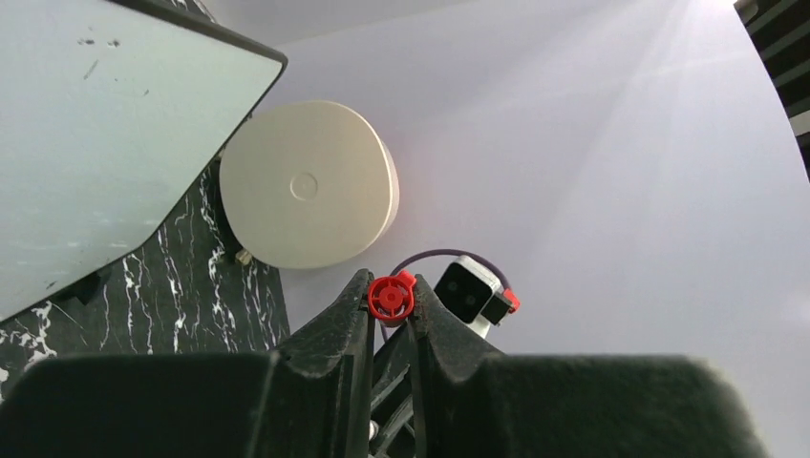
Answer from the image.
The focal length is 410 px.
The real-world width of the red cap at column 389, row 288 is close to 1.3 cm.
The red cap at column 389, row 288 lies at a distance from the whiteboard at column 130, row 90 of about 13.6 cm.
